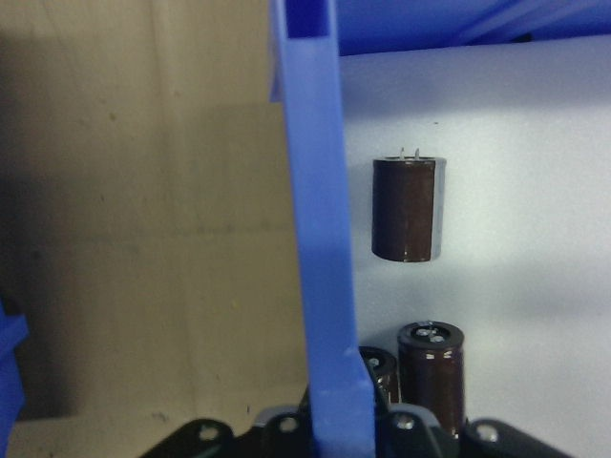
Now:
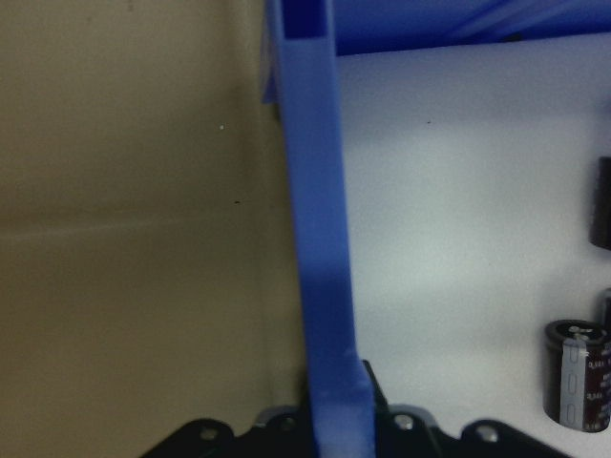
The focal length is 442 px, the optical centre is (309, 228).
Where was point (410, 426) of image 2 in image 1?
on the gripper
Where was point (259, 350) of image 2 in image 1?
out of view
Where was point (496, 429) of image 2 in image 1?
on the gripper
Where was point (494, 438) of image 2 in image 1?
on the gripper
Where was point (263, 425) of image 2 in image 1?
on the gripper
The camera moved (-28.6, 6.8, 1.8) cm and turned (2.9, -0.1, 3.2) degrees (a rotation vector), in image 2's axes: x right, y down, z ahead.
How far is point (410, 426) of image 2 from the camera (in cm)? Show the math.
In image 1: it moves with the camera, so can't triangulate
Depth ≈ 11.9 cm
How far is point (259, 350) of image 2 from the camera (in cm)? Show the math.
In image 1: out of view, so can't triangulate
Depth ≈ 24.8 cm
